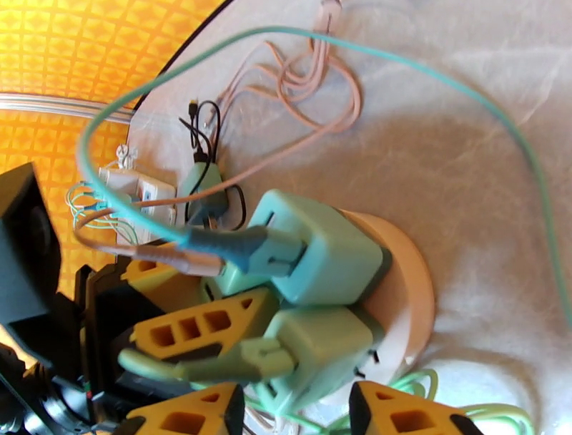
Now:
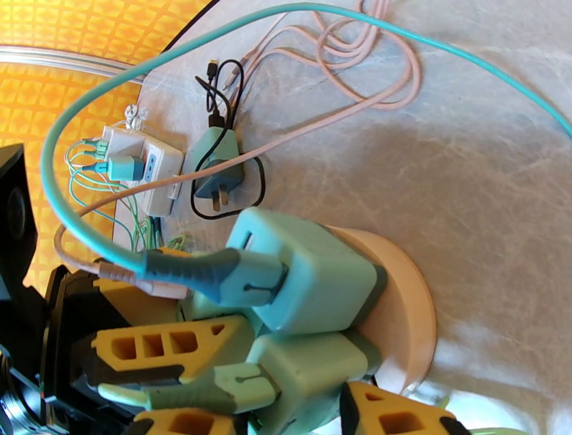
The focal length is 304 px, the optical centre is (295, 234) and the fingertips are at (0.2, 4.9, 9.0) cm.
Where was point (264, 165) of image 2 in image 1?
[244, 192]
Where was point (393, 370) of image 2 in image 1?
[394, 344]
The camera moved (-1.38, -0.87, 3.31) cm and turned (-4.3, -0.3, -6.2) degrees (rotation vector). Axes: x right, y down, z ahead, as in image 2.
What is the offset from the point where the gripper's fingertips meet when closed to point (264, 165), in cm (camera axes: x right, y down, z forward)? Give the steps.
Match in image 1: (244, 192)
Lens distortion: small
Corrected for the turn = (244, 192) rotated by (4.3, 0.3, 6.2) degrees = (251, 163)
Disparity in x = 251 - 264 = -13 px
Pixels from centre = 251 - 295 = -44 px
Depth = (focal length * move right - pixels from centre * move ahead) / disparity = (304 * (-1.38) - (-44) * 3.31) / (-13) = (-419.52 - (-145.64)) / (-13) = -273.88 / (-13) = 21.1 cm
Right of the camera = (x - centre x) * depth / focal length = (264 - 295) * 21.1 / 304 = -2.2 cm
Down from the camera = (y - centre y) * depth / focal length = (165 - 234) * 21.1 / 304 = -4.8 cm
Offset = (right, down, depth) - fingertips = (-2.2, -4.8, 21.1) - (0.2, 4.9, 9.0) = (-2.4, -9.7, 12.1) cm
Between the fingers? no
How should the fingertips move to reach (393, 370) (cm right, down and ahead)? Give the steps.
Match in image 1: (394, 344)
Lens distortion: too large to triangulate
Estimated depth ~ 10.2 cm
Right of the camera ~ 3.8 cm
Down from the camera ~ 5.2 cm
Offset = (right, down, depth) - fingertips = (3.8, 5.2, 10.2) - (0.2, 4.9, 9.0) = (3.6, 0.3, 1.2) cm
Between the fingers? maybe
